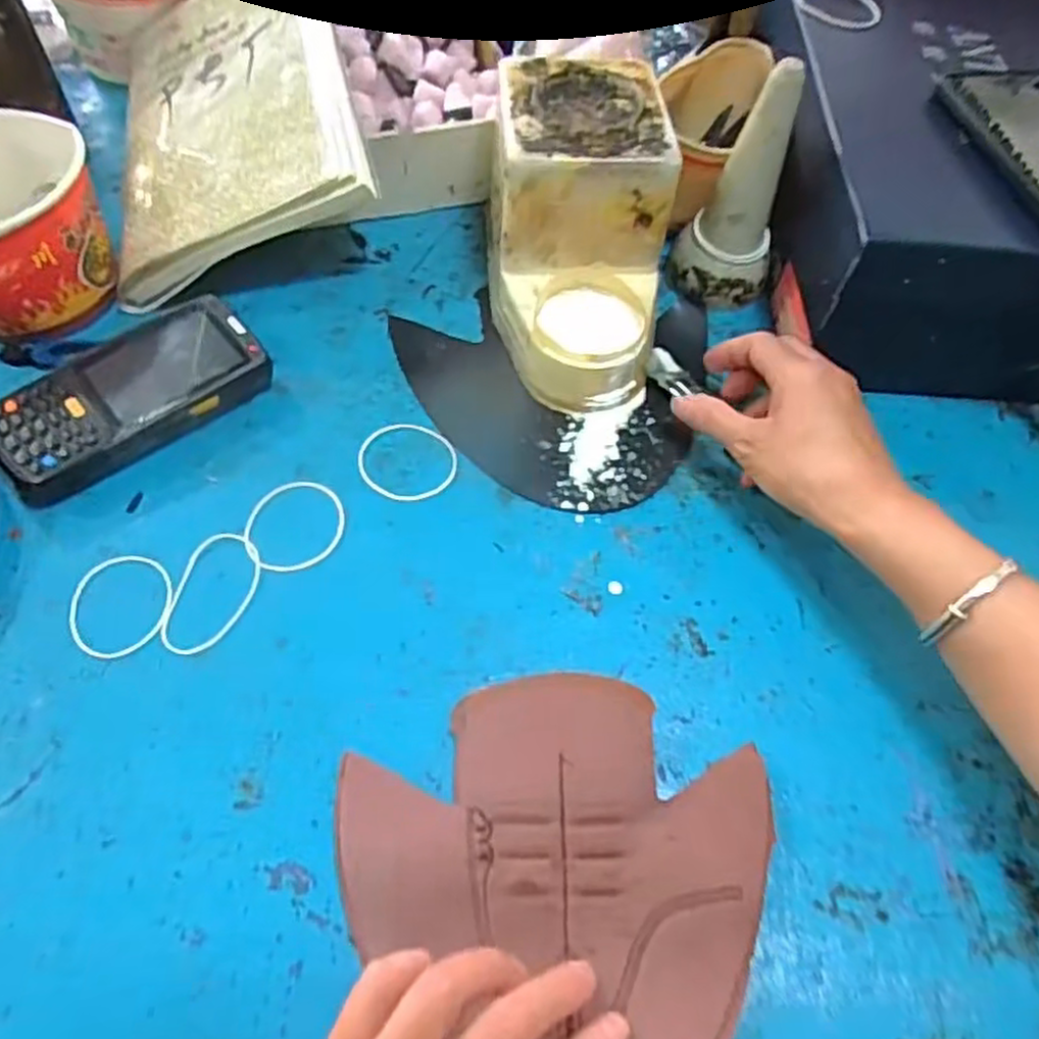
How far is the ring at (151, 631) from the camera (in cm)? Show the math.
Edges: (120, 556), (120, 659)
Physical size ≈ 5.3 cm
Size in the image = 659 − 556 = 103 px
Focal length ≈ 740 px
Depth = focal length × physical size ÷ size in the image = 740 × 5.3 ÷ 103 = 38.1 cm
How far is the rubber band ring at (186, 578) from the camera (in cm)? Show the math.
Edges: (240, 533), (183, 657)
Physical size ≈ 7.0 cm
Size in the image = √((240 − 183)² + (657 − 533)²) = 136 px
Depth = focal length × physical size ÷ size in the image = 740 × 7.0 ÷ 136 = 38.1 cm
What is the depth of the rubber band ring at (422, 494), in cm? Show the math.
Edges: (356, 464), (459, 464)
Physical size ≈ 6.0 cm
Size in the image = 459 − 356 = 103 px
Depth = focal length × physical size ÷ size in the image = 740 × 6.0 ÷ 103 = 43.1 cm
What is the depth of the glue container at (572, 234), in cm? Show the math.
Edges: (594, 58), (565, 413)
Physical size ≈ 22.0 cm
Size in the image = √((594 − 565)² + (413 − 58)²) = 356 px
Depth = focal length × physical size ÷ size in the image = 740 × 22.0 ÷ 356 = 45.7 cm
